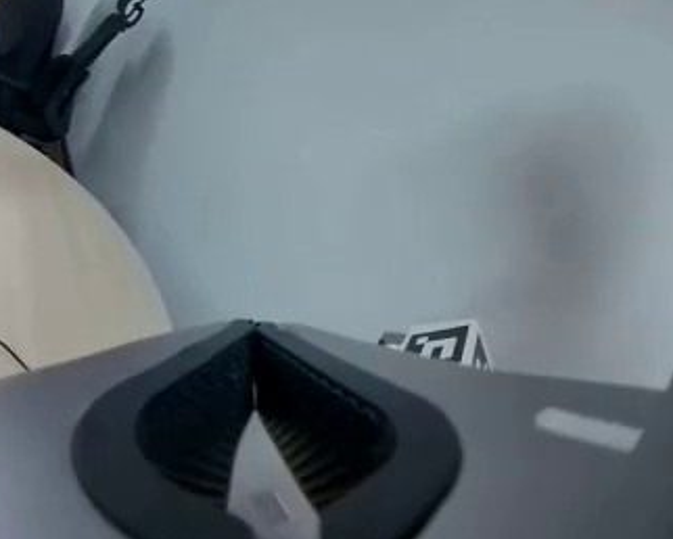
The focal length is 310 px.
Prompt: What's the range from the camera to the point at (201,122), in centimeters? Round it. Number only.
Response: 91

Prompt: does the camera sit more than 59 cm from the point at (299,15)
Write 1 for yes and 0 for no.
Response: 1

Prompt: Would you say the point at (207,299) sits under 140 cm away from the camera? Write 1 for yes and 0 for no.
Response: 1

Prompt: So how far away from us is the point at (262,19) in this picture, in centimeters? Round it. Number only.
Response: 80

